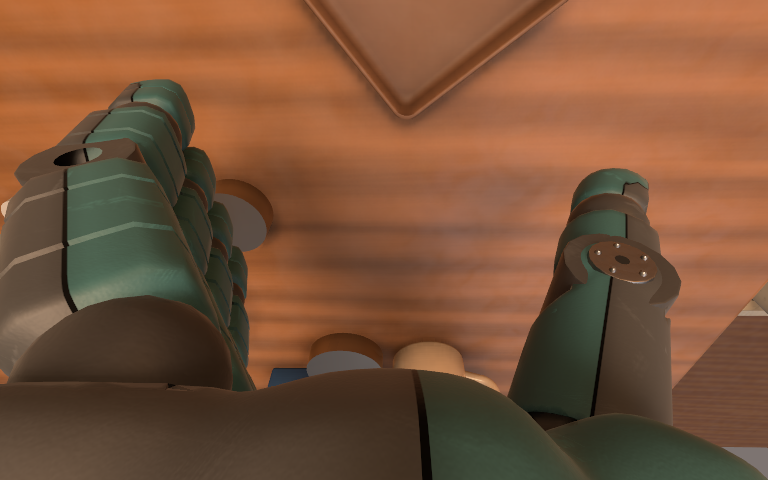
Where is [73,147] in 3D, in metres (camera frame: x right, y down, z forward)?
(-0.077, -0.023, 0.091)

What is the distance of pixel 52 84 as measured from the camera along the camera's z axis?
25.6 cm

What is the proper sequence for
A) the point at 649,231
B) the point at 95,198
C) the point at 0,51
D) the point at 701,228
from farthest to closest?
the point at 701,228
the point at 0,51
the point at 649,231
the point at 95,198

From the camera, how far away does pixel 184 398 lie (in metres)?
0.041

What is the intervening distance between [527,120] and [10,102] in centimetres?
37.2

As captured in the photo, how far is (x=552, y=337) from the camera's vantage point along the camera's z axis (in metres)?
0.094

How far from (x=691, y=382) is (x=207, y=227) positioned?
7.775 feet

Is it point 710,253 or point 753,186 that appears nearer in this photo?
point 753,186

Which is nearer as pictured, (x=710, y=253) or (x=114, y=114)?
(x=114, y=114)

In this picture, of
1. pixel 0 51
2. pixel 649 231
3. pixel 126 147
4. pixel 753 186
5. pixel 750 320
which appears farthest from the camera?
pixel 750 320

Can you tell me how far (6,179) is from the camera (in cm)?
30.6

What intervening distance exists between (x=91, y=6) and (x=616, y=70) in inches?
13.11

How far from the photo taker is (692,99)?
0.249 metres

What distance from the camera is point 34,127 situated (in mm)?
276

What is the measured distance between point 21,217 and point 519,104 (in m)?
0.263

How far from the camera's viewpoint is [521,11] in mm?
217

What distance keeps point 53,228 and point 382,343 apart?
0.400m

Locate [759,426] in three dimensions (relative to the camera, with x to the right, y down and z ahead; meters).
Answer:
(2.092, 1.039, 2.044)

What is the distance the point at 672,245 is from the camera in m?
0.330

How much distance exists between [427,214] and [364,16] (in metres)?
0.156

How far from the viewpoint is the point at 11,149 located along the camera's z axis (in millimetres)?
288

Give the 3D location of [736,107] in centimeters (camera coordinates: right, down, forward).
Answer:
(24.2, -9.1, 25.2)

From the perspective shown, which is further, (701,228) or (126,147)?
(701,228)
